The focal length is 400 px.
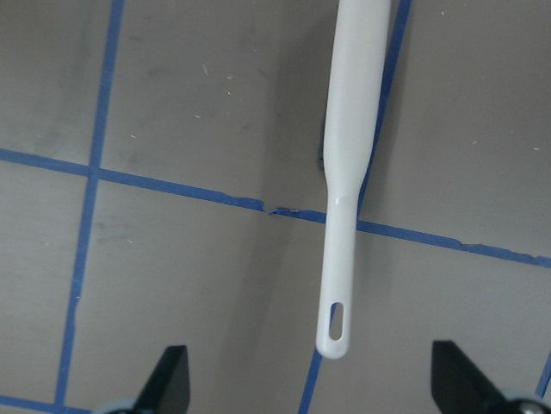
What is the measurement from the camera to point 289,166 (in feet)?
1.175

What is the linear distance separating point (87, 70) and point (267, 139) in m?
0.162

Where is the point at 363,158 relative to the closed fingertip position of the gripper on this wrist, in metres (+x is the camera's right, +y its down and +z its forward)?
(0.054, -0.096, 0.145)

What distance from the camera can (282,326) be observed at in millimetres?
385

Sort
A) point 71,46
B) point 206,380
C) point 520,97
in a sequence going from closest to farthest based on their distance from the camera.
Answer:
1. point 71,46
2. point 520,97
3. point 206,380

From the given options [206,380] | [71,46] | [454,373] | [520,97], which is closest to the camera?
[454,373]

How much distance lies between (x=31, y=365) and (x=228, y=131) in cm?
29.3

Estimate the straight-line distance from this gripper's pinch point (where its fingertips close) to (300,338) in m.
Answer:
0.238

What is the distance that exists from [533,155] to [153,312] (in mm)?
381

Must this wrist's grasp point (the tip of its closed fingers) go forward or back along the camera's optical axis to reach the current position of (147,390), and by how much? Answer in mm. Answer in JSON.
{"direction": "back", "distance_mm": 45}

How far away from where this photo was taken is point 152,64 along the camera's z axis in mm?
338

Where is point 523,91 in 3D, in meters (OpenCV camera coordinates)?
(0.220, -0.103, 0.354)

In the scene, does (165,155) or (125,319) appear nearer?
(165,155)

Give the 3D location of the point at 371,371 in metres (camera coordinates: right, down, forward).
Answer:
(0.094, 0.162, 0.397)

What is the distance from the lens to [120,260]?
1.205 ft

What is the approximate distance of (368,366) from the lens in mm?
396

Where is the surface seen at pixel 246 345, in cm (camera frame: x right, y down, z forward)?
(-2.9, 13.3, 38.7)

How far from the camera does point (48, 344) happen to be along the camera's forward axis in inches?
14.93

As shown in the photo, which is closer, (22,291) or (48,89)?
(48,89)

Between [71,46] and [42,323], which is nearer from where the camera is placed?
[71,46]

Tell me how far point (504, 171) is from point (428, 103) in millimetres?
96

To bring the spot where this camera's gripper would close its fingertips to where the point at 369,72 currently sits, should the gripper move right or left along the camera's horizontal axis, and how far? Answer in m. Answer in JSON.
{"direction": "right", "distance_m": 0.056}

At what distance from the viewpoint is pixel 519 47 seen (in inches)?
13.66

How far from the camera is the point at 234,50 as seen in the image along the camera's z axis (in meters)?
0.339

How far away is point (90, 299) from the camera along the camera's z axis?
0.373 metres

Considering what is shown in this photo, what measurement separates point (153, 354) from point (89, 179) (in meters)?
0.176

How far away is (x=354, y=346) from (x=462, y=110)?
24.2 cm
